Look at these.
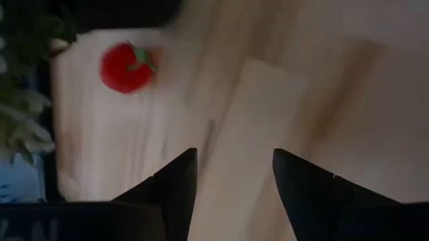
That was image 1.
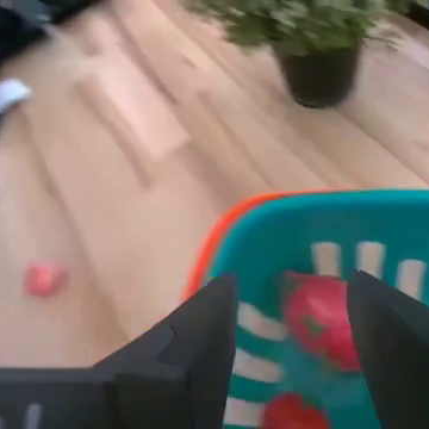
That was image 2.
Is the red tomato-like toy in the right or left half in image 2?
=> Right
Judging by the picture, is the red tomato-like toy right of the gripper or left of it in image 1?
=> Left
